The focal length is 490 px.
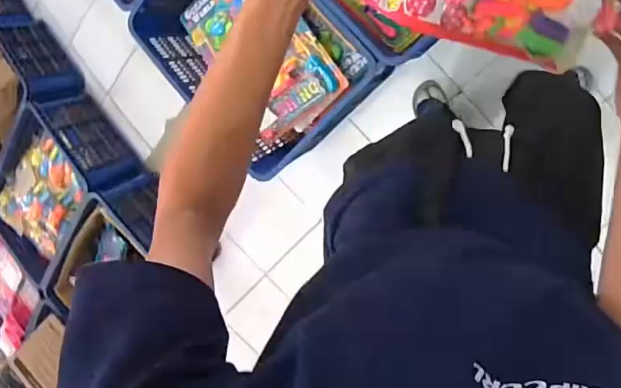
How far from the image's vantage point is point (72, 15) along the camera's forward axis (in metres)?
1.674

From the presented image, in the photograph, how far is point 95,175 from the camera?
4.863ft

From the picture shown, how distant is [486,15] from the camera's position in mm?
388

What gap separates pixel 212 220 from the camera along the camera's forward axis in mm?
398

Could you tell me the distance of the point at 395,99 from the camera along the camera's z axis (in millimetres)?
1434

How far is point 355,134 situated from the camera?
144.7 centimetres

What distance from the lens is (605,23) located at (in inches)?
16.01

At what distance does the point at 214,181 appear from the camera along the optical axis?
1.275 feet
